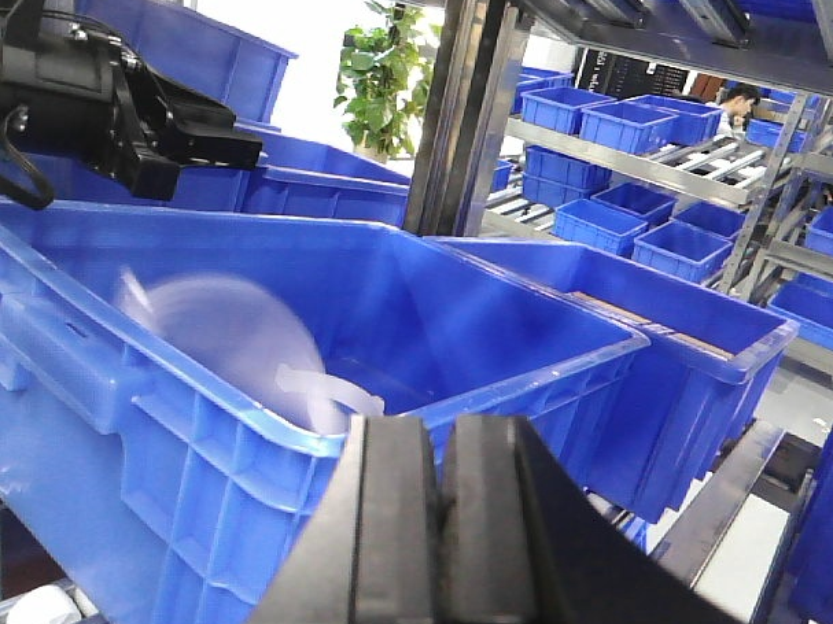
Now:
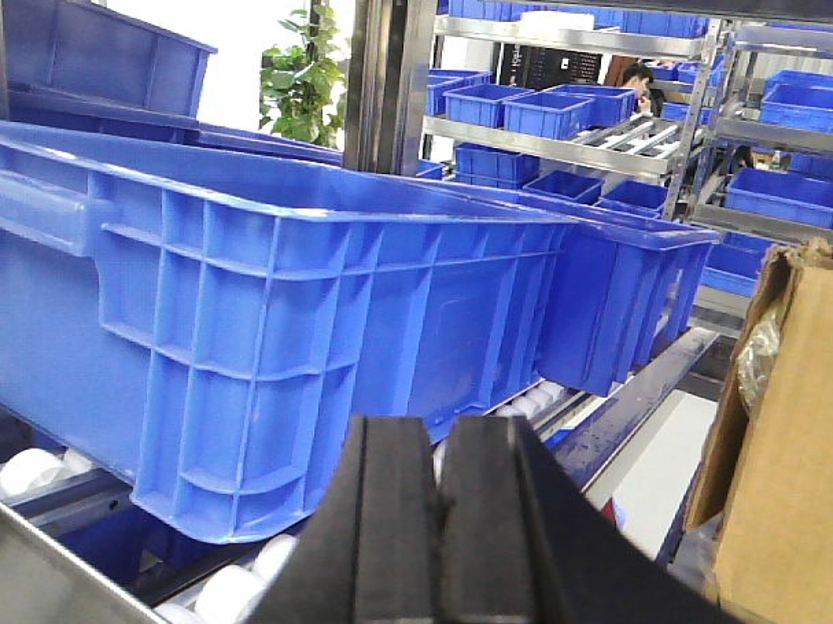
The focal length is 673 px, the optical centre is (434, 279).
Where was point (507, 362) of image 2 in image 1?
hidden
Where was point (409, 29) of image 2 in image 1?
[493, 72]
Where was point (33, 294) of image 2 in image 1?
[60, 431]
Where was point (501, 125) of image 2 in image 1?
[577, 133]
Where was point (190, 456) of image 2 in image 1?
out of view
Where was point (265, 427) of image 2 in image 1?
out of view
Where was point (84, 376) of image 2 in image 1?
[101, 533]
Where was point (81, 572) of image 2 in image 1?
out of view
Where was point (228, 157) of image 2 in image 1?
[288, 224]
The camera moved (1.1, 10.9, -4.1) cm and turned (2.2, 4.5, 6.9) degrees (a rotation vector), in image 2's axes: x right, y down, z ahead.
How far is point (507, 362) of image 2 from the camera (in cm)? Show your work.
Same point in image 1: hidden, so can't triangulate
Depth ≈ 55.7 cm
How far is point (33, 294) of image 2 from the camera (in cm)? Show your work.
Same point in image 1: (60, 431)
Lens distortion: small
Corrected for the turn = (60, 431) rotated by (-2.2, -4.5, -6.9) degrees = (7, 516)
Parallax in y = 516 - 294 = 222 px
Pixels from centre = 516 - 279 = 237 px
Depth = (focal length · move down - pixels from centre · move ahead) / parallax = (673 · 10.9 - 237 · (-4.1)) / 222 = (7335.7 - (-971.7)) / 222 = 8307.4 / 222 = 37.4 cm
